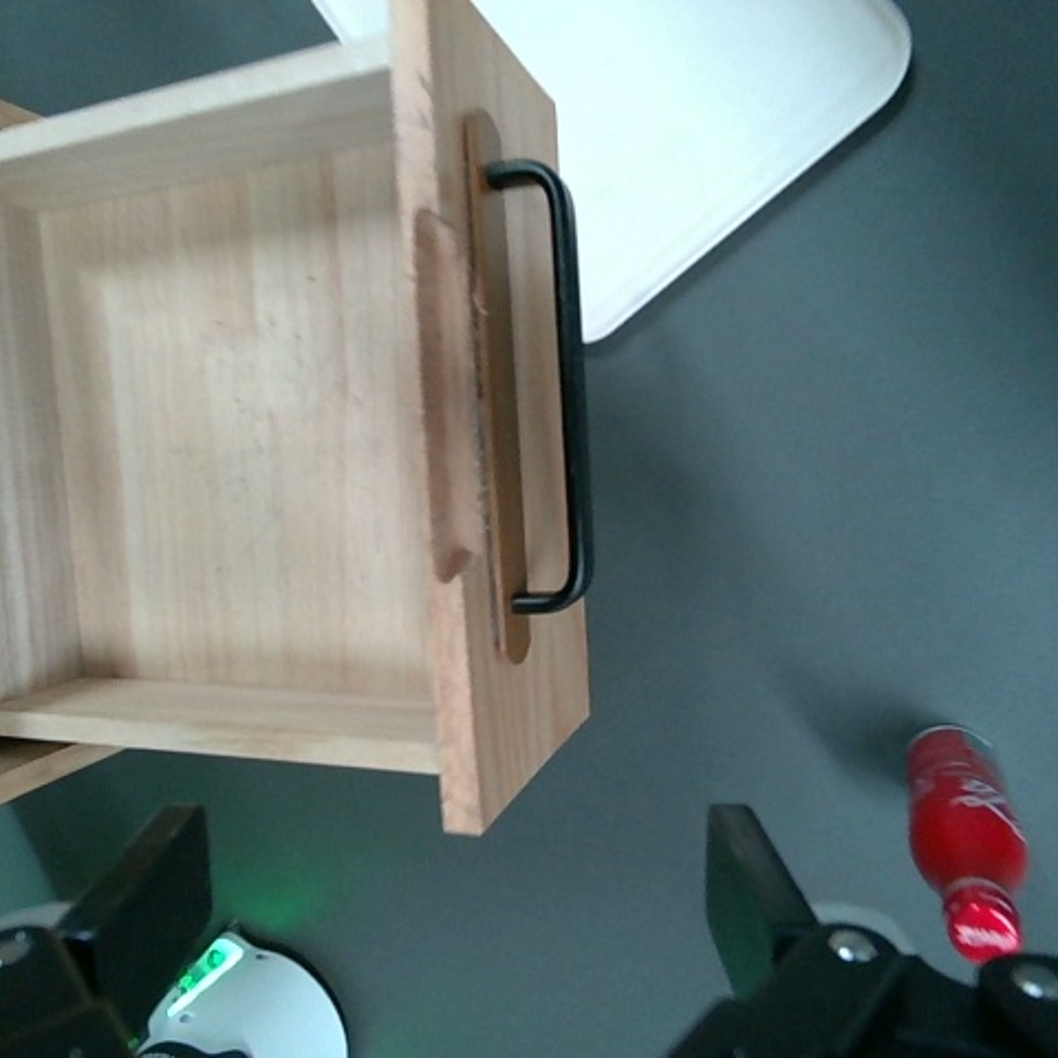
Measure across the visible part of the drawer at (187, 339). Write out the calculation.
True size ≈ 28.8 cm
Edges: (187, 82), (187, 750)
Size in pixels = 750 - 82 = 668 px
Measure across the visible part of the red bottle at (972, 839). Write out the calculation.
True size ≈ 4.9 cm
Edges: (915, 862), (1016, 823)
Size in pixels = √((1016 - 915)² + (862 - 823)²) = 108 px
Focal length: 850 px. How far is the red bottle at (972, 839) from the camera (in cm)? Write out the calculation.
Distance = focal length × true size / size in pixels = 850 × 4.9 / 108 = 38.6 cm
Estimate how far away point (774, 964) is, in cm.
10.4
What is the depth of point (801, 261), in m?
0.514
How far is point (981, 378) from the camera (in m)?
0.482
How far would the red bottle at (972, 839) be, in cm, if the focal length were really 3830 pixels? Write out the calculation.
Distance = focal length × true size / size in pixels = 3830 × 4.9 / 108 = 173.8 cm
